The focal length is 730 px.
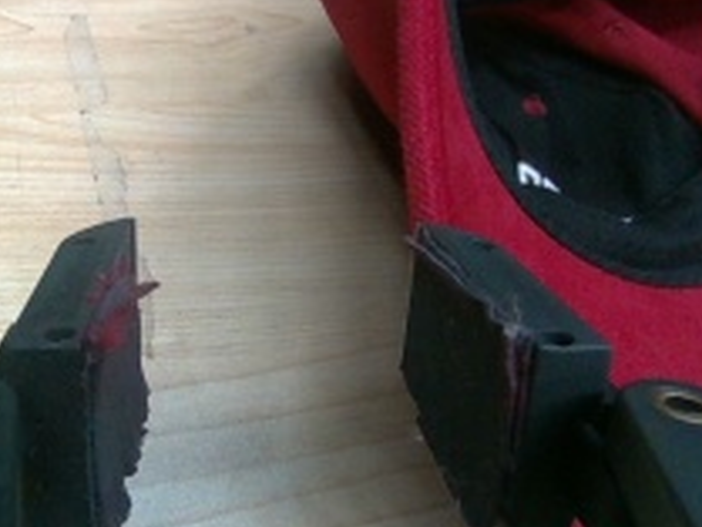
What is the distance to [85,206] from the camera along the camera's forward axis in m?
0.189

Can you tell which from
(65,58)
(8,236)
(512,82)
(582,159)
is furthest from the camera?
(512,82)

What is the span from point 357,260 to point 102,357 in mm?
128

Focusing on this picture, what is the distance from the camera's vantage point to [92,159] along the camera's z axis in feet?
0.661

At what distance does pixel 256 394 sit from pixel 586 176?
13.9 centimetres

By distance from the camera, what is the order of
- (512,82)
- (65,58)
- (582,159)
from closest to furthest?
(65,58) → (582,159) → (512,82)

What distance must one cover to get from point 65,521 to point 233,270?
11.4cm

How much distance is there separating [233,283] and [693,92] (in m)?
0.182

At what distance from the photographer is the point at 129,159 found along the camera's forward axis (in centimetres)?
20.5

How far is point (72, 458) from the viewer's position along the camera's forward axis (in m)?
0.073

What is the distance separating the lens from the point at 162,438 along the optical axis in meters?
0.151

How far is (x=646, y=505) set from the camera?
0.227 feet

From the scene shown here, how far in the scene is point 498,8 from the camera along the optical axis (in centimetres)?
28.7

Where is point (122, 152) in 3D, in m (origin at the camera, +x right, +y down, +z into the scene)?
(-0.067, -0.033, 0.206)

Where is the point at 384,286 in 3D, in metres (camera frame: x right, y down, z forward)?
(0.008, 0.006, 0.196)

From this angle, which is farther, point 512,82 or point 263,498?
point 512,82

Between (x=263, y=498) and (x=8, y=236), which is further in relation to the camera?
(x=8, y=236)

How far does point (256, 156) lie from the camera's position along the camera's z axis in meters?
0.219

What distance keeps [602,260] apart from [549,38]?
107 millimetres

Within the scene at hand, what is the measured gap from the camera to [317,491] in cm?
15.2

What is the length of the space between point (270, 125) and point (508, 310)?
159 millimetres

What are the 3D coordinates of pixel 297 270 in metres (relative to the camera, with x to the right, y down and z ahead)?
(-0.015, 0.002, 0.192)

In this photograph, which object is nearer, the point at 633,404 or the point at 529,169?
the point at 633,404
